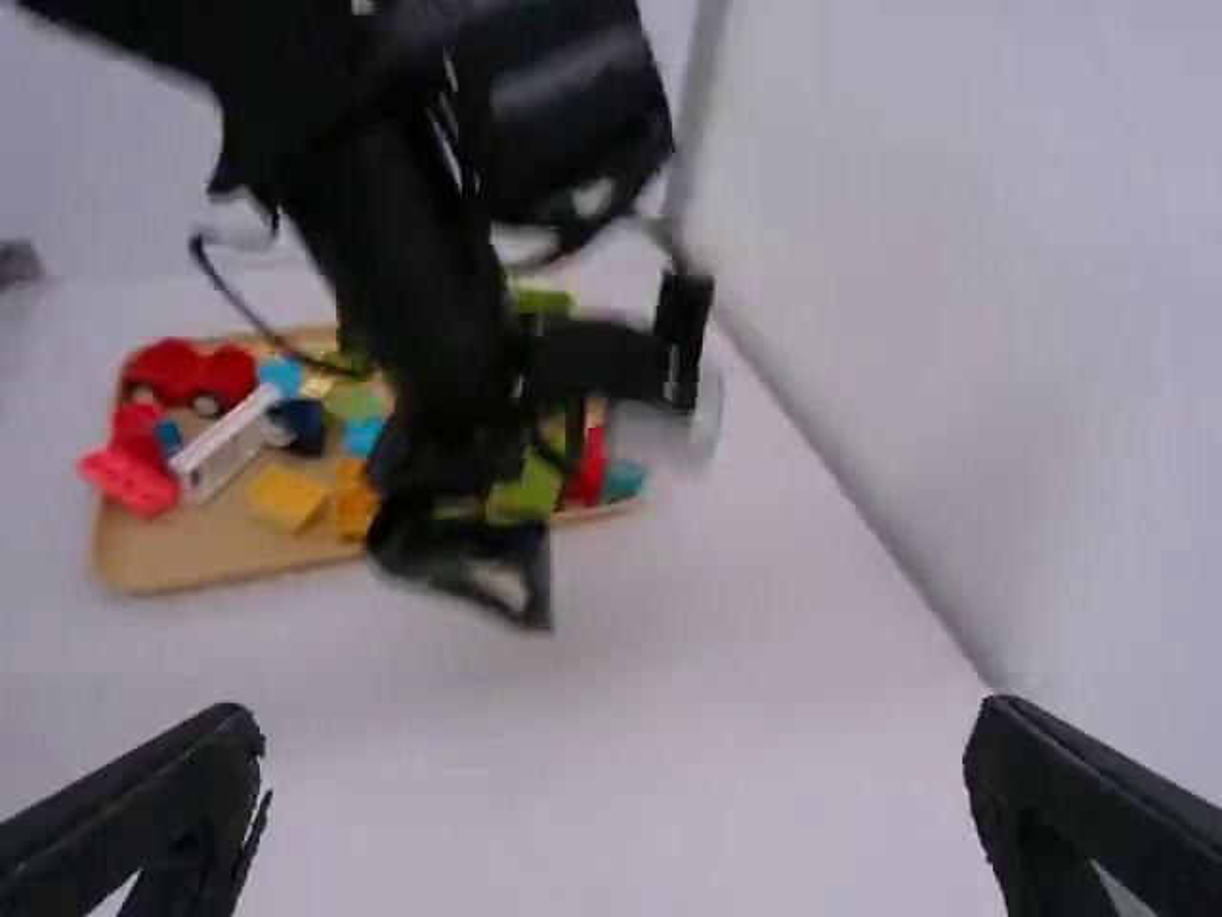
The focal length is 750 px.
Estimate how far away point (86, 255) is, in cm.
69.3
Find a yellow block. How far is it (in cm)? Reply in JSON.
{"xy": [289, 497], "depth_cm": 51.3}
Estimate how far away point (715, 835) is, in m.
0.413
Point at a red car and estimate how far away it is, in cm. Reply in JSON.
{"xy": [193, 375], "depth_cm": 57.7}
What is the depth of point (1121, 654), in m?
0.440
